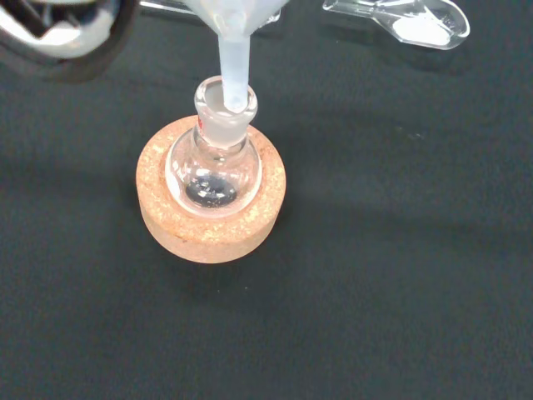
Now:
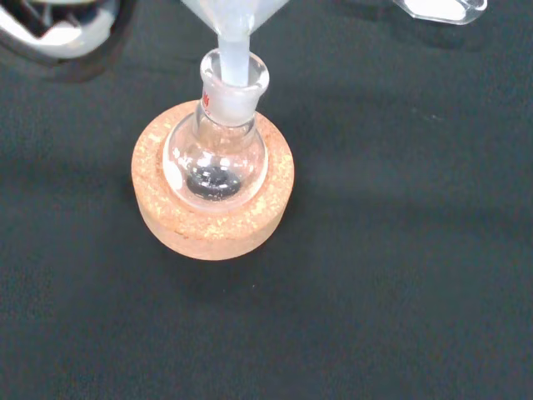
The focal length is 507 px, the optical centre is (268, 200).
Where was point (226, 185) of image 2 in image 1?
[222, 194]
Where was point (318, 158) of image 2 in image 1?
[309, 171]
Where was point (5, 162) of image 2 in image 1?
[17, 167]
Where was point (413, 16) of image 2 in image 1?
[401, 40]
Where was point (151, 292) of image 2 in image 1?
[150, 291]
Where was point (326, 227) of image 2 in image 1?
[314, 235]
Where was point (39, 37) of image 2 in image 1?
moved
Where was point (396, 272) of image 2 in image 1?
[379, 278]
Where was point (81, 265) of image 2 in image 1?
[86, 265]
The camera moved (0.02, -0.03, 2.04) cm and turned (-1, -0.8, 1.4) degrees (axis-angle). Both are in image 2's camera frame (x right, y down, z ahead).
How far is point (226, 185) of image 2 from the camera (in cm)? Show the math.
In image 1: (222, 194)
Lens distortion: small
Corrected for the turn = (222, 194) rotated by (1, 0.8, -1.4) degrees = (229, 186)
Shift in x = 229 − 226 = 3 px, too small to triangulate
Estimated depth ≈ 23.2 cm
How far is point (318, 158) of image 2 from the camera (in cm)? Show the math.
In image 1: (309, 171)
Lens distortion: small
Corrected for the turn = (309, 171) rotated by (1, 0.8, -1.4) degrees = (315, 161)
Shift in x = 315 − 318 = -3 px, too small to triangulate
Estimated depth ≈ 28.9 cm
